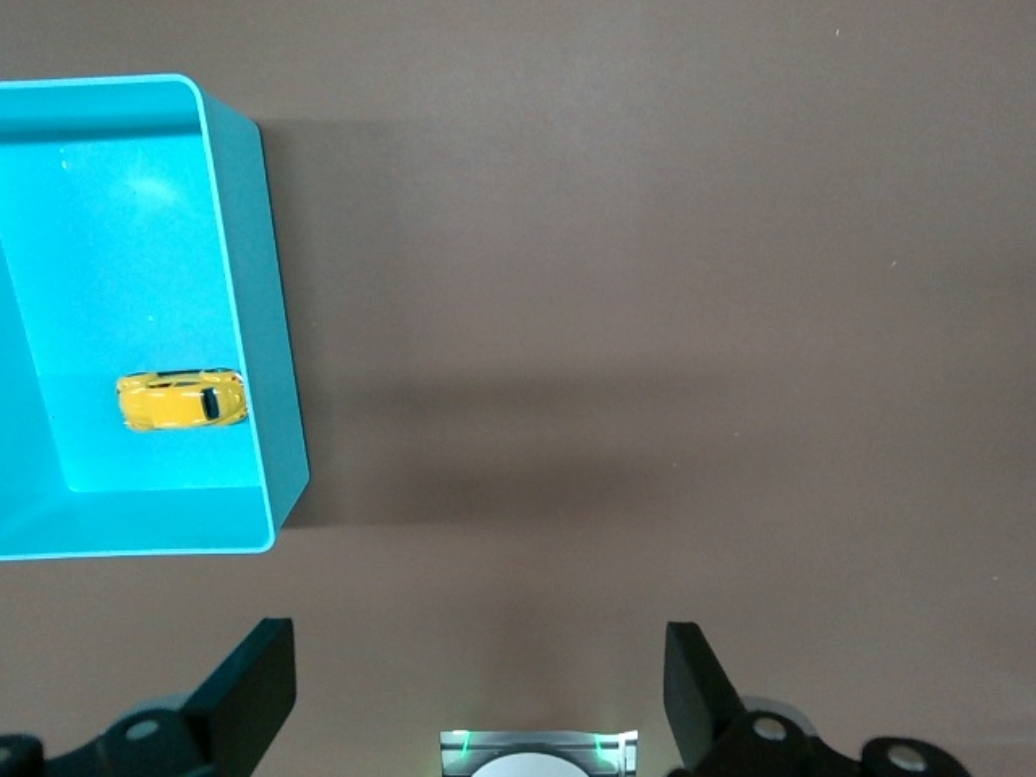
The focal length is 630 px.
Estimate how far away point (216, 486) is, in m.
0.555
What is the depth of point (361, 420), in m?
0.535
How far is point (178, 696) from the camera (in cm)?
62.0
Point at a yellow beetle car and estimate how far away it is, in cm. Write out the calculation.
Location: (182, 400)
Edge pixels: (181, 372), (184, 429)
Apparent span = sqrt((184 - 181)^2 + (429 - 372)^2) = 57 px
Real span: about 4.6 cm
Depth = focal length * real span / apparent span = 630 * 4.6 / 57 = 50.8 cm
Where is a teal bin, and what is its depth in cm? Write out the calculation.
Location: (274, 326)
Edge pixels: (154, 75), (154, 554)
Apparent span = 554 - 75 = 479 px
Real span: about 33.1 cm
Depth = focal length * real span / apparent span = 630 * 33.1 / 479 = 43.5 cm
